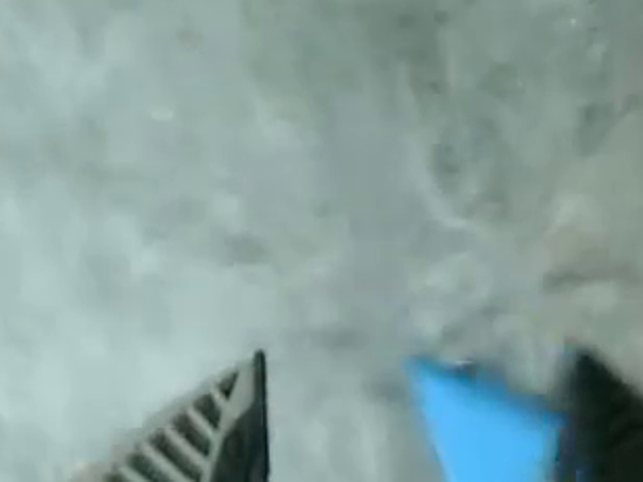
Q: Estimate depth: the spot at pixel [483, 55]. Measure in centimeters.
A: I'd say 15.3 cm.
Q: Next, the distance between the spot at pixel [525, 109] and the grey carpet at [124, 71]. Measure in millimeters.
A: Just about 66 mm.
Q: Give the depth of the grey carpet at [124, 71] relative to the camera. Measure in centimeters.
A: Roughly 15.6 cm from the viewpoint.
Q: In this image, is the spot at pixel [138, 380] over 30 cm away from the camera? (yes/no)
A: No.
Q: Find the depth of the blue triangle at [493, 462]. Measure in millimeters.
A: The camera is 175 mm from the blue triangle at [493, 462].
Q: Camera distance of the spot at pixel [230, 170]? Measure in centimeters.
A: 16.2 cm.
